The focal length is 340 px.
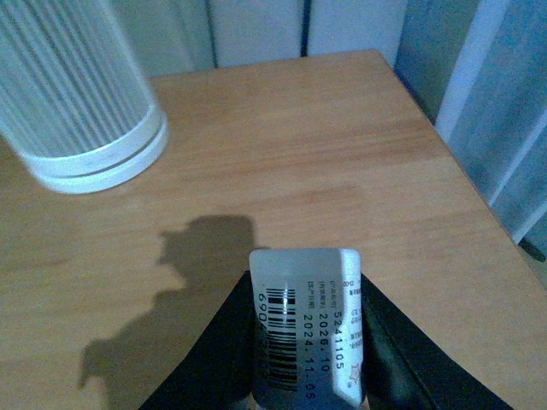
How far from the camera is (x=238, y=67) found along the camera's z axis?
401mm

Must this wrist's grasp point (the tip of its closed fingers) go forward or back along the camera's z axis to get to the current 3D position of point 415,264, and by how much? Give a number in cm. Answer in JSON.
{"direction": "forward", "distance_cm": 12.2}

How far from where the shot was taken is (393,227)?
0.243 meters

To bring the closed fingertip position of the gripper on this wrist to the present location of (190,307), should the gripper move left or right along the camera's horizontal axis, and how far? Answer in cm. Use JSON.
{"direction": "left", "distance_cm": 6.1}

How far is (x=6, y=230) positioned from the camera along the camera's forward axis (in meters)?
0.265

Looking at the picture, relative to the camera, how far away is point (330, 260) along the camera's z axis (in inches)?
3.15

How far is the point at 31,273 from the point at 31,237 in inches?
1.43

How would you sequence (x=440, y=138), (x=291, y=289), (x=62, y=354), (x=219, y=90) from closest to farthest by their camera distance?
(x=291, y=289)
(x=62, y=354)
(x=440, y=138)
(x=219, y=90)

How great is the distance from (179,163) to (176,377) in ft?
0.851

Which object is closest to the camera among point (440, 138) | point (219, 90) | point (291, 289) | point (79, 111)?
point (291, 289)

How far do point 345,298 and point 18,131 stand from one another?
0.266 metres

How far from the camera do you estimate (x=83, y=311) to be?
21.7 centimetres

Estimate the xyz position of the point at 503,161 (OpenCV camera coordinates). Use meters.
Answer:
(0.341, -0.071, 0.499)

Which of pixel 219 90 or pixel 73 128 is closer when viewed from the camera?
pixel 73 128

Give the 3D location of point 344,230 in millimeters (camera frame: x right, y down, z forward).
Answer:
(50, 15, 243)

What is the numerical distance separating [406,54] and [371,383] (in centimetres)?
43.5

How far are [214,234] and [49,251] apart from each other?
0.404ft

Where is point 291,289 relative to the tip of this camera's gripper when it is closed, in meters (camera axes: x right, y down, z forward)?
(-0.004, -0.004, -0.022)

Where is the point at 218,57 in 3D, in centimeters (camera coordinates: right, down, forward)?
(-6.4, -17.7, 39.5)

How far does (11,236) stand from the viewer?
0.857ft

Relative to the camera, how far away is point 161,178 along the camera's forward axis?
29.3cm

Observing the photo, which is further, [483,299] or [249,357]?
[483,299]

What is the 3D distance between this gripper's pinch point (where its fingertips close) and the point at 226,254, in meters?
0.143

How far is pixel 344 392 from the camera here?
0.076 metres

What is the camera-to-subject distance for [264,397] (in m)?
0.078

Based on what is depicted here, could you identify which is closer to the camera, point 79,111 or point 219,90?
point 79,111

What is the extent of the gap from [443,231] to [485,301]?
0.054 meters
